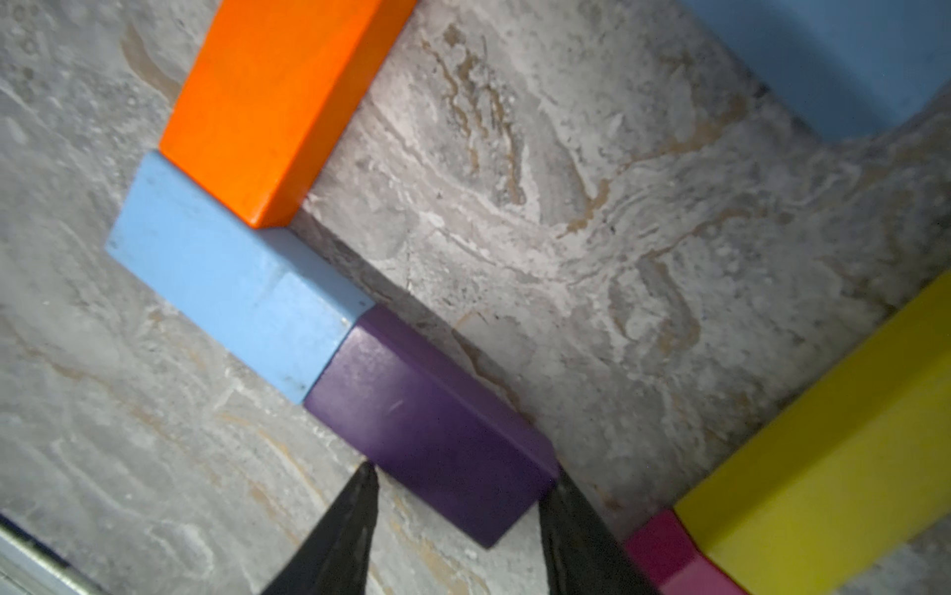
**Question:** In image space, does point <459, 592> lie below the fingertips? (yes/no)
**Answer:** yes

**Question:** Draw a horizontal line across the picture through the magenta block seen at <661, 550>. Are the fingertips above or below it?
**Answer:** above

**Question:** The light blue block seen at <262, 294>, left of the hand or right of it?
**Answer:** left

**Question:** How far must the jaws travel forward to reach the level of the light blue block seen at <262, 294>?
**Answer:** 0.008 m

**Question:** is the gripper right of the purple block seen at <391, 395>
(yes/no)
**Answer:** yes

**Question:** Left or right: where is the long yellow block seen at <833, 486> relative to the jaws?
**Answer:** right

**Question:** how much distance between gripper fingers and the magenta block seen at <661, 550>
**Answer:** 0.054 m

